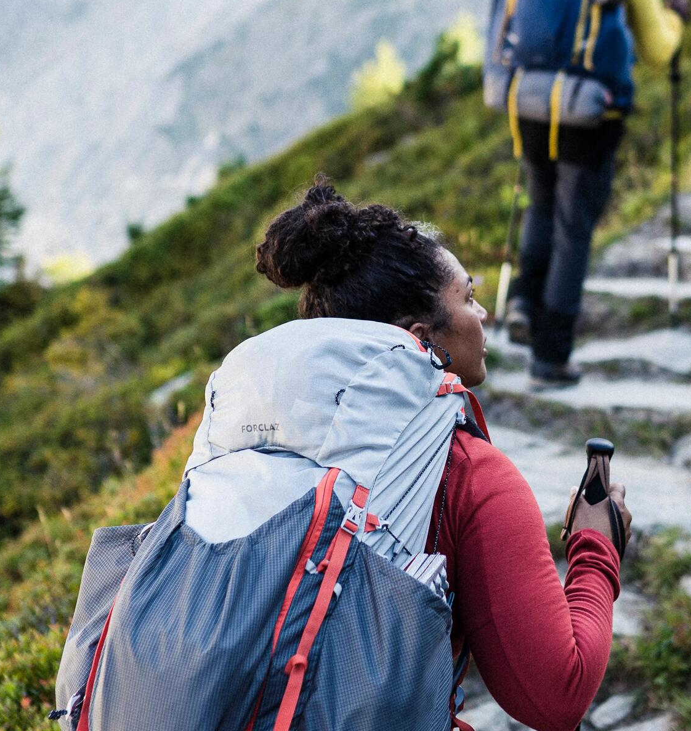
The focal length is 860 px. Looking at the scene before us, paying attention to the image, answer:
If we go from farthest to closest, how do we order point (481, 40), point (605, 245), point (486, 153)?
point (481, 40)
point (486, 153)
point (605, 245)

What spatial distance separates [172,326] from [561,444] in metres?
7.73

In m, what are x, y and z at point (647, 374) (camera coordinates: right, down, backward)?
(1.87, 0.06, -5.22)

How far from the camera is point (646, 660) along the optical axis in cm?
304

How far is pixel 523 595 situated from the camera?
5.10 ft

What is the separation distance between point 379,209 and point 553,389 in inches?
133

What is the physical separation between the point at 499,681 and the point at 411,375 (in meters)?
0.60

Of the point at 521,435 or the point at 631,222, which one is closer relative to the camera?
the point at 521,435

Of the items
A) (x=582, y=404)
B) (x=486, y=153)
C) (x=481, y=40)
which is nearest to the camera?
(x=582, y=404)

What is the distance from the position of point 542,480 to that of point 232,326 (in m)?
4.78

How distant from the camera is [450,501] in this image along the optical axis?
1603mm

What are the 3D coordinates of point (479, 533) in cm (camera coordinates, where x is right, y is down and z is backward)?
(25, 31, -158)

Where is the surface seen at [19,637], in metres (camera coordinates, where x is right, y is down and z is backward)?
(-1.37, 1.15, -3.76)

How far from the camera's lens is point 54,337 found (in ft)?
48.5

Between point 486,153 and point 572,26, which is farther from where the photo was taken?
point 486,153

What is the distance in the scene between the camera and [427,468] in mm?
1544

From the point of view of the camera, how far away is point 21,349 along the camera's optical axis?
598 inches

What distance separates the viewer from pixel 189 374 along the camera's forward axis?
25.4ft

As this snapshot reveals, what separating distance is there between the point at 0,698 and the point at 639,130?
8103mm

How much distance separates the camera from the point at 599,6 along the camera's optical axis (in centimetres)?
406

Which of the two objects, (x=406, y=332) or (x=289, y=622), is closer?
(x=289, y=622)

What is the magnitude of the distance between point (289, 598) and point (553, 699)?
22.2 inches

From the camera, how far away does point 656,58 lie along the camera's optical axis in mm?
4432
